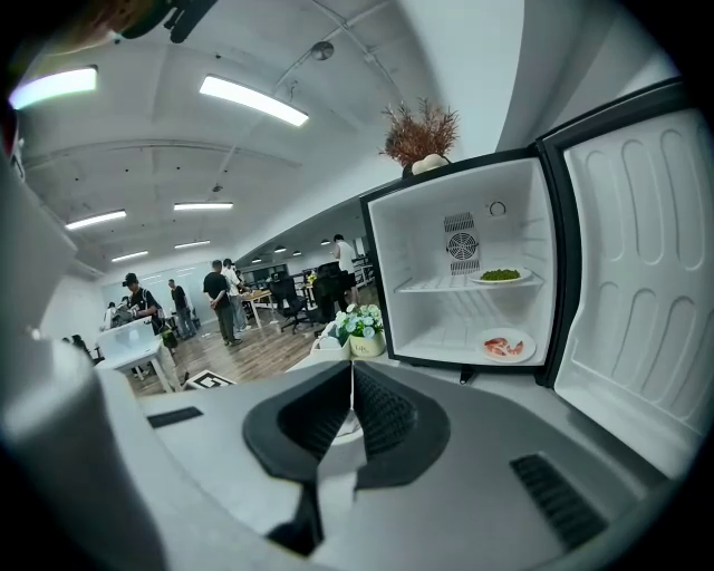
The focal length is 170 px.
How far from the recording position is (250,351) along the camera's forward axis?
240.1 cm

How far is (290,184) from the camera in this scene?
3.420m

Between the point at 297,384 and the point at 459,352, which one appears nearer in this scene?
the point at 297,384

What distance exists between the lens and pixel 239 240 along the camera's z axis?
4823 millimetres

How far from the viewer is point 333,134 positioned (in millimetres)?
2404

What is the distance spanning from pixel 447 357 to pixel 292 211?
13.278 ft

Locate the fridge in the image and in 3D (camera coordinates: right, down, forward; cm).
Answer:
(386, 279), at (8.0, -0.6, 42.7)

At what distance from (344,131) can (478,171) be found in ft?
10.667

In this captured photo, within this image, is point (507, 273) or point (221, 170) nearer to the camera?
point (507, 273)

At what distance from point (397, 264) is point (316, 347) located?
415mm

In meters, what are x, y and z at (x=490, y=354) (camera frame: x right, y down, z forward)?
(0.316, 0.170, 0.316)

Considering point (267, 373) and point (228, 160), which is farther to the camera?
point (228, 160)

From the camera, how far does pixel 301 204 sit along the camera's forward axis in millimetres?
3400

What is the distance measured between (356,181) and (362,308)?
2746 millimetres

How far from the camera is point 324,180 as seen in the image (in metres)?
2.968

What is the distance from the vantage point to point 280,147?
2.416 metres

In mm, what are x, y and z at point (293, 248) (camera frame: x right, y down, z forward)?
(-1806, -984, 4736)

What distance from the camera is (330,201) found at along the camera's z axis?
3011 mm
